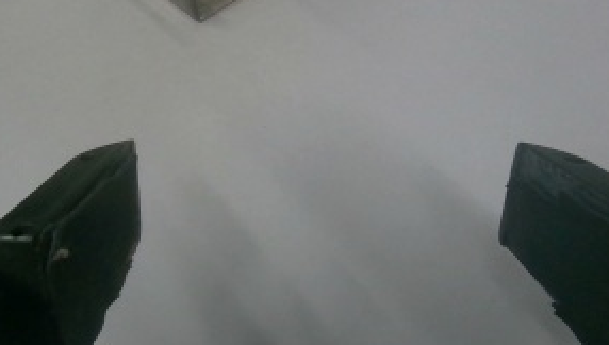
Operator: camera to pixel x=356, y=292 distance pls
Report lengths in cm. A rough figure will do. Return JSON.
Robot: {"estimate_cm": 14}
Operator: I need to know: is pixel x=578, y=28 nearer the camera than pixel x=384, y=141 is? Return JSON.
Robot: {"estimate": false}
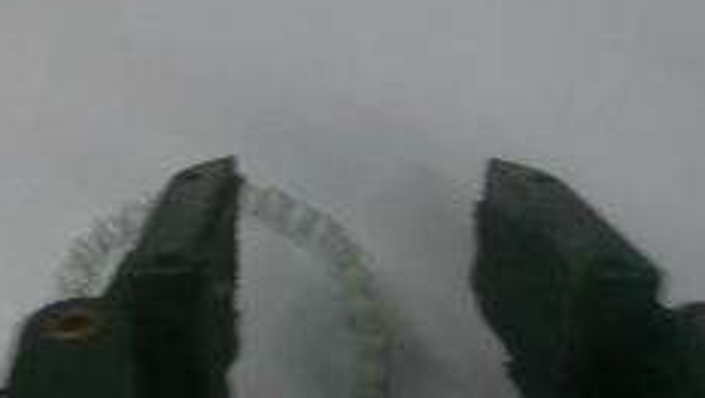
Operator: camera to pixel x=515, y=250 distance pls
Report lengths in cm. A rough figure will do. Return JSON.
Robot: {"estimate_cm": 9}
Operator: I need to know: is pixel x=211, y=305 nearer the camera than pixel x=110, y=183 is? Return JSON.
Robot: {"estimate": true}
